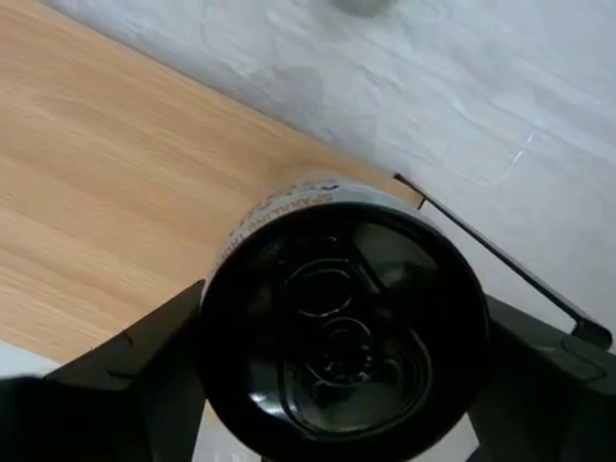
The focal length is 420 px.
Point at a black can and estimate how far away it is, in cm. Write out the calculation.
Pixel: (344, 316)
Edge pixels: (199, 320), (488, 320)
Apparent size = 488 − 199 = 289 px
Actual size ≈ 5.8 cm
Depth = focal length × actual size ÷ apparent size = 420 × 5.8 ÷ 289 = 8.4 cm
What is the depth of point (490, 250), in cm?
29.1
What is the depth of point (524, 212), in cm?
28.2
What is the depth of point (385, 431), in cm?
8.5
